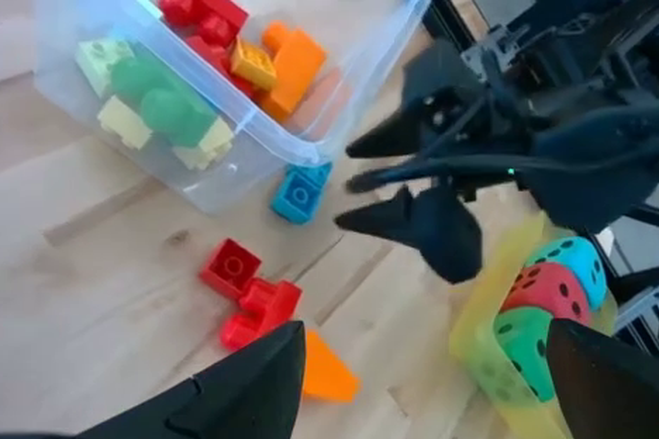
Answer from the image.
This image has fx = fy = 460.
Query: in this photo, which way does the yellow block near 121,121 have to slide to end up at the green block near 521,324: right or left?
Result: right
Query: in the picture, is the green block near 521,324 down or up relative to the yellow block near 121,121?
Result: down
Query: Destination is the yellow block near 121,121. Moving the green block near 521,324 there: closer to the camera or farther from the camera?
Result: closer
